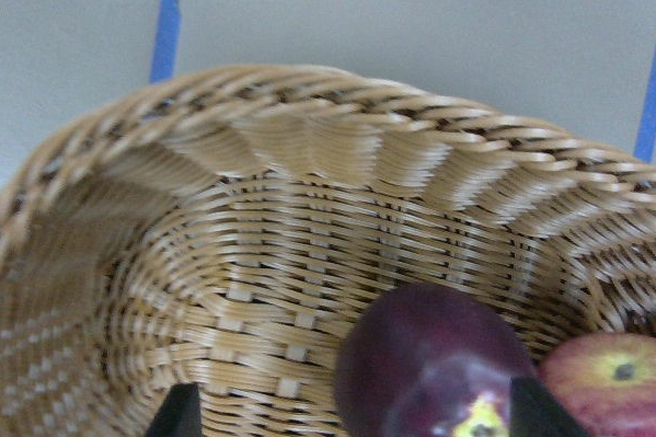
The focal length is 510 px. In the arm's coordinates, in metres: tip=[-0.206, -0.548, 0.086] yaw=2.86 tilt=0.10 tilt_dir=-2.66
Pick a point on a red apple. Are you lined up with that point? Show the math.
Red apple: pixel (429, 359)
Where the gripper would land: (336, 350)
Offset right in the picture ≈ 0.027 m
Offset up in the picture ≈ 0.006 m
Picture right, in the arm's axes = (cos(yaw), sin(yaw)) = (cos(2.86), sin(2.86)) = (-0.961, 0.278)
Picture up, in the arm's axes = (-sin(yaw), cos(yaw)) = (-0.278, -0.961)
Move = offset right × picture right + offset up × picture up = 0.027 × (-0.961, 0.278) + 0.006 × (-0.278, -0.961) = (-0.028, 0.002) m
New position = tip + move = (-0.206, -0.548) + (-0.028, 0.002) = (-0.234, -0.546) m
Length of the move = √((-0.028)² + 0.002²) = 0.028 m
Lined up (within 0.02 m)? 0.028 ≥ 0.02, so no
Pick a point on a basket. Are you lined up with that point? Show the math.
Basket: pixel (204, 231)
Where the gripper would land: (336, 350)
Offset right in the picture ≈ -0.054 m
Offset up in the picture ≈ 0.047 m
Picture right, in the arm's axes = (cos(yaw), sin(yaw)) = (cos(2.86), sin(2.86)) = (-0.961, 0.278)
Picture up, in the arm's axes = (-sin(yaw), cos(yaw)) = (-0.278, -0.961)
Move = offset right × picture right + offset up × picture up = -0.054 × (-0.961, 0.278) + 0.047 × (-0.278, -0.961) = (0.039, -0.060) m
New position = tip + move = (-0.206, -0.548) + (0.039, -0.060) = (-0.167, -0.608) m
Length of the move = √(0.039² + (-0.060)²) = 0.072 m
Lined up (within 0.02 m)? 0.072 ≥ 0.02, so no
